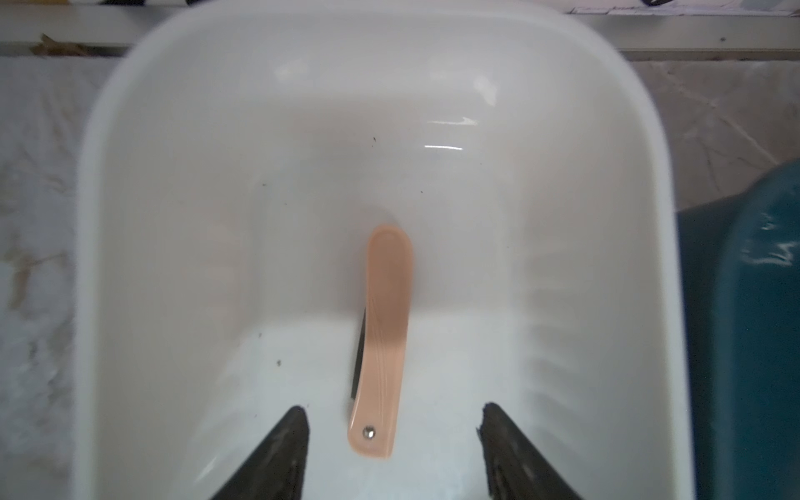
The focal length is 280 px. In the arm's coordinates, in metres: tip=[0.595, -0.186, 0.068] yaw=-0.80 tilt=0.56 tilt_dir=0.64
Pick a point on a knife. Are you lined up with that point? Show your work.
Knife: pixel (383, 337)
Where the gripper would land: (389, 387)
Gap right in the picture: about -0.003 m
Gap up in the picture: about 0.020 m
Picture right, in the arm's axes = (cos(yaw), sin(yaw)) = (cos(-0.80), sin(-0.80)) = (0.697, -0.717)
Picture up, in the arm's axes = (-sin(yaw), cos(yaw)) = (0.717, 0.697)
Move = gap right * picture right + gap up * picture up = -0.003 * (0.697, -0.717) + 0.020 * (0.717, 0.697) = (0.012, 0.016) m
Target = tip + move = (0.595, -0.186) + (0.012, 0.016) = (0.607, -0.170) m
Distance to move = sqrt(0.012^2 + 0.016^2) = 0.02000 m
Lined up (within 0.02 m)? 0.02000 >= 0.02, so no
